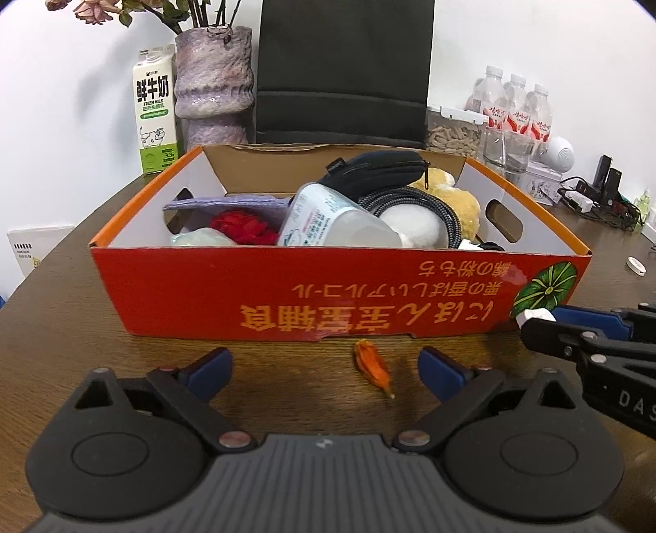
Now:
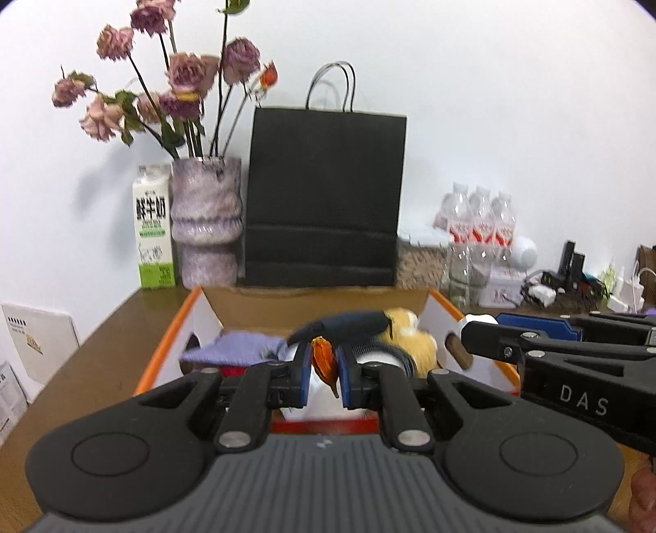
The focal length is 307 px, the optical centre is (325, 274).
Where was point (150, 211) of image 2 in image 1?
[151, 92]
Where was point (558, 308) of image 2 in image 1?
[595, 218]
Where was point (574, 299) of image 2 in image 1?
[609, 214]
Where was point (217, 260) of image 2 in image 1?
[224, 133]
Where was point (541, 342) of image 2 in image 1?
on the gripper
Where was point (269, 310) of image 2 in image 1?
[280, 171]
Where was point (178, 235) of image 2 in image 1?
[181, 109]
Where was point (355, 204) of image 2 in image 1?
[380, 68]
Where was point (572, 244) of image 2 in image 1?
[608, 159]
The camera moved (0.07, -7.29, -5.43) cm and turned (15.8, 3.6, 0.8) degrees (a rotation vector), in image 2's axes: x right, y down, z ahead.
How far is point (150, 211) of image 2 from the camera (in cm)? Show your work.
In image 1: (151, 92)
Lens distortion: too large to triangulate
Depth ≈ 48.9 cm
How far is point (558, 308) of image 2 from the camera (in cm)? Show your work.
In image 1: (595, 218)
Lens distortion: too large to triangulate
Depth ≈ 55.1 cm
